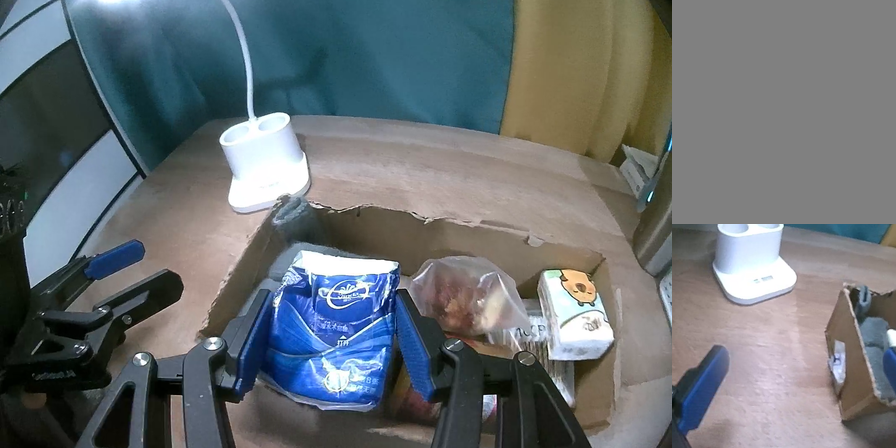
The z-distance from the camera to the box seen at (849, 344) is 6.7 inches.
Point (743, 359) appears at a camera distance of 8.0 inches.
Point (795, 298) appears at a camera distance of 10.4 inches.
Checking point (690, 283) against point (797, 242), the one with less depth is point (690, 283).
The direct distance between point (690, 283) and the box seen at (849, 344) works out to 8.3 inches.
The estimated depth of point (784, 415) from the camera is 6.9 inches.
Point (799, 407) has a depth from the camera of 7.2 inches.
